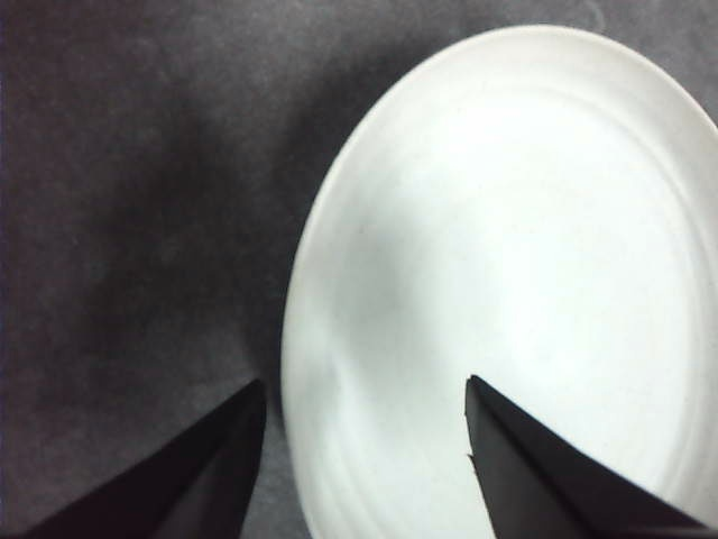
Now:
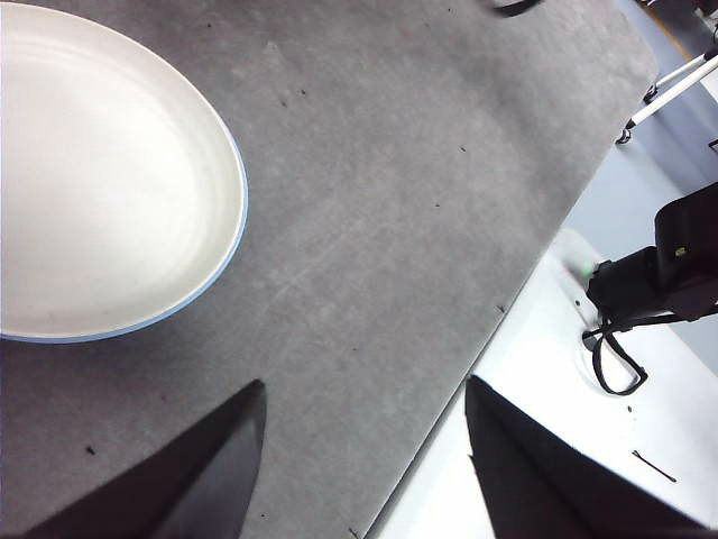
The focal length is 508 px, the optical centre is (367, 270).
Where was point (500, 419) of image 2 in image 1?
on the gripper
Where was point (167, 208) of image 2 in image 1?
out of view
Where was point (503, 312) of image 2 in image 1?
out of view
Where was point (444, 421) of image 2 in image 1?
out of view
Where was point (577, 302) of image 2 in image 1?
out of view
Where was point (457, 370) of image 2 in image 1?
out of view
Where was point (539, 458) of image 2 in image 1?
on the gripper
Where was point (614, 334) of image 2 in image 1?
out of view
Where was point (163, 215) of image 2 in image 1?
out of view
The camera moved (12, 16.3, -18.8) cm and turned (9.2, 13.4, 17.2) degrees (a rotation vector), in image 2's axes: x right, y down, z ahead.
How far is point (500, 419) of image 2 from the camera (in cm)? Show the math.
Match in image 1: it moves with the camera, so can't triangulate
Estimated depth ≈ 9.7 cm
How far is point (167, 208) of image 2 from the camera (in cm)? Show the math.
Match in image 1: out of view, so can't triangulate
Estimated depth ≈ 31.5 cm
